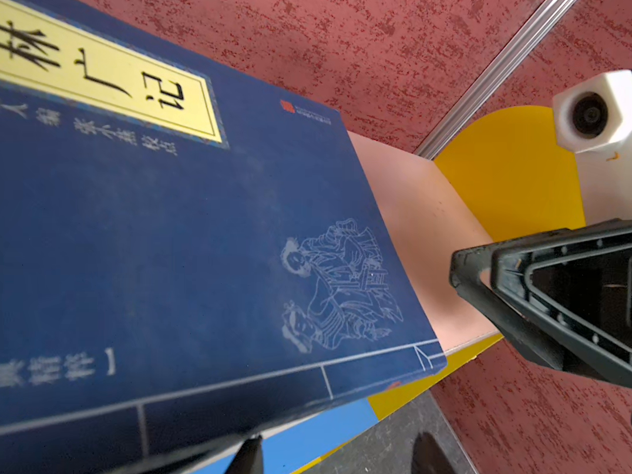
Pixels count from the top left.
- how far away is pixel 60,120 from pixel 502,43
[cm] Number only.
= 86.7
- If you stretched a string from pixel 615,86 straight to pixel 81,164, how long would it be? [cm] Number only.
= 22.2
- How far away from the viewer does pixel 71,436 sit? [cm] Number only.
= 7.9
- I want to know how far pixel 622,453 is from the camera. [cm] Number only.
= 69.4
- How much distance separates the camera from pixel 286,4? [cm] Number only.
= 47.6
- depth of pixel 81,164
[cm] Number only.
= 10.9
